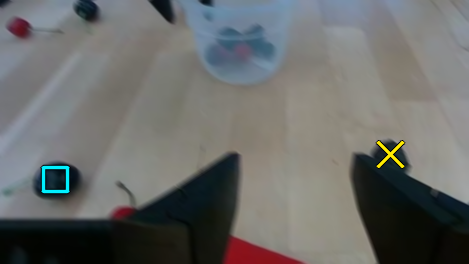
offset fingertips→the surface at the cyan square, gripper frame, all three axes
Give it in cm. 15.0 cm to the left, then 4.4 cm down, then 6.0 cm forward.
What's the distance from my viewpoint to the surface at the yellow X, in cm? 20.1 cm.
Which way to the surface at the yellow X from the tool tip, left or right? Right.
